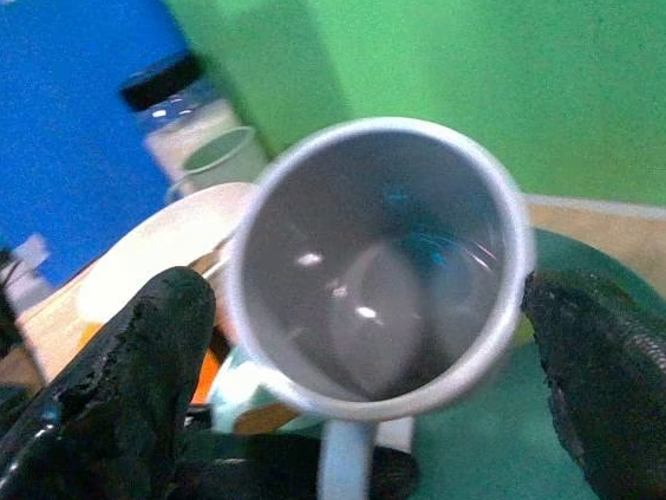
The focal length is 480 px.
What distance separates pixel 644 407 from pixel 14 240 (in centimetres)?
61.7

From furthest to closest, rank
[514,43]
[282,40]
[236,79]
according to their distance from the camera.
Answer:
[236,79] → [282,40] → [514,43]

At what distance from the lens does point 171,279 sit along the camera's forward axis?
8.8cm

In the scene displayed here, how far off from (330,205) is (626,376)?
0.354ft

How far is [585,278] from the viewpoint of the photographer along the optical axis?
0.082 metres

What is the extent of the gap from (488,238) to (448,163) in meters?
0.024

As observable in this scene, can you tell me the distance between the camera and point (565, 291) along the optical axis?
83mm

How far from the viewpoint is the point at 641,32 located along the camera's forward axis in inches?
8.49

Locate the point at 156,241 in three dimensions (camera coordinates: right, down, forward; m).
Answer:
(-0.153, -0.007, 0.413)

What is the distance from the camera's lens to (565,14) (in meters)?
0.234

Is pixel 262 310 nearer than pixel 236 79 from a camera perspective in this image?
Yes

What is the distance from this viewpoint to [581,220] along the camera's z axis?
0.298 m

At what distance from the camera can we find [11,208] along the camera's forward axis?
0.521m

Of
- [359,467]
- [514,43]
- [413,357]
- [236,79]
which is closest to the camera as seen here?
[359,467]

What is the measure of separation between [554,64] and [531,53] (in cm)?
1.4

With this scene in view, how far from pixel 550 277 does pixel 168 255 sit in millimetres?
370

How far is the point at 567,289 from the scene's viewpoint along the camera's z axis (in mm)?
83

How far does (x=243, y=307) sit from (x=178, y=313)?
61 mm

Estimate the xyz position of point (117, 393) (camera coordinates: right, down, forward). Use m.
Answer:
(-0.029, 0.019, 0.064)

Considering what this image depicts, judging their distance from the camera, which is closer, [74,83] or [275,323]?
[275,323]

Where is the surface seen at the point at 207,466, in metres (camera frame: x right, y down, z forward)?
(-0.039, 0.067, 0.147)

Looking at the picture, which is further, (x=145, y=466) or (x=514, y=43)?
(x=514, y=43)

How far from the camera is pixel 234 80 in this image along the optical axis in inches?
20.15
